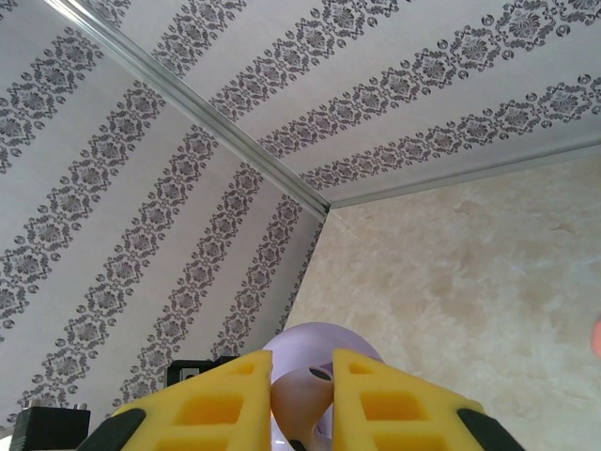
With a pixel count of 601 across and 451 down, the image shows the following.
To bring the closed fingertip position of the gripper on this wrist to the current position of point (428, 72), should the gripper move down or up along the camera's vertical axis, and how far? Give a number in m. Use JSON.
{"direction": "up", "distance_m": 0.263}

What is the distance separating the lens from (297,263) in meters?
0.931

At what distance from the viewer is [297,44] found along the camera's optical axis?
575mm

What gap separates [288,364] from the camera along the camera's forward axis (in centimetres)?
10.6

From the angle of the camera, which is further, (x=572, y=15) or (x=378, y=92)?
(x=378, y=92)

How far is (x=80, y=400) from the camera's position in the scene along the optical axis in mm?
618

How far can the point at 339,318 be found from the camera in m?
0.696

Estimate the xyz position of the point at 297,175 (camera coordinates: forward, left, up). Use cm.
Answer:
(91.4, 0.9, 13.4)

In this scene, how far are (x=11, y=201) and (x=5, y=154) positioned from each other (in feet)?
0.251

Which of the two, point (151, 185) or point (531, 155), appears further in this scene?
point (151, 185)

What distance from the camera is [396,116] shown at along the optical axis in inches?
24.73

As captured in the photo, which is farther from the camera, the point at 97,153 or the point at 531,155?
the point at 97,153

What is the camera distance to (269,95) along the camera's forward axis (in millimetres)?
700

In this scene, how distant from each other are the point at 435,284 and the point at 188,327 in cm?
48.3

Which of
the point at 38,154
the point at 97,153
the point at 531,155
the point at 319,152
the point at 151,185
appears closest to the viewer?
the point at 531,155

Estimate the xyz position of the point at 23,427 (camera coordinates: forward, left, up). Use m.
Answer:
(0.127, 0.096, -0.068)

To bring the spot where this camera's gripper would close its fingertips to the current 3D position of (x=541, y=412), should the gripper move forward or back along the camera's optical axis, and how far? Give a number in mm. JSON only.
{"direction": "forward", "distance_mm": 300}

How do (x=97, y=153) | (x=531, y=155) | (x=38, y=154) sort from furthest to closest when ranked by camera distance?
(x=97, y=153), (x=38, y=154), (x=531, y=155)

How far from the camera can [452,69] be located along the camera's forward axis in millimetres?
514

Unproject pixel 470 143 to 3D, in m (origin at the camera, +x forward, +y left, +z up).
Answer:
(0.618, -0.286, 0.145)

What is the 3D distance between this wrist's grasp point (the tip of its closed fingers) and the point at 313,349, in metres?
0.015

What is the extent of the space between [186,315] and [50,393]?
250 millimetres

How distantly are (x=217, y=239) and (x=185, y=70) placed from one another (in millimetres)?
346

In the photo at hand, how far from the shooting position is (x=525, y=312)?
1.504 ft

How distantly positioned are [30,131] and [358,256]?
62.6cm

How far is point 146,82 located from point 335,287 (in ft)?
1.849

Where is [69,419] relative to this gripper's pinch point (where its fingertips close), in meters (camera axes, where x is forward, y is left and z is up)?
(0.041, 0.086, -0.035)
